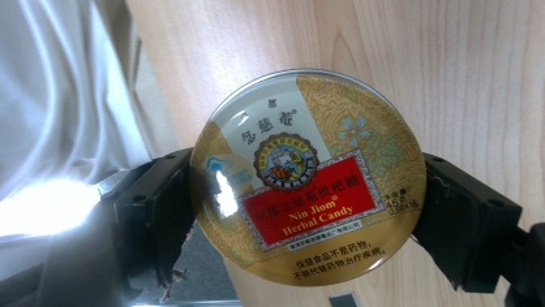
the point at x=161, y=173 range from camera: 79 millimetres
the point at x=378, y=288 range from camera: 241 millimetres
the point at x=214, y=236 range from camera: 86 millimetres
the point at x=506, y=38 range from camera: 161 millimetres
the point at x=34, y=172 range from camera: 249 millimetres
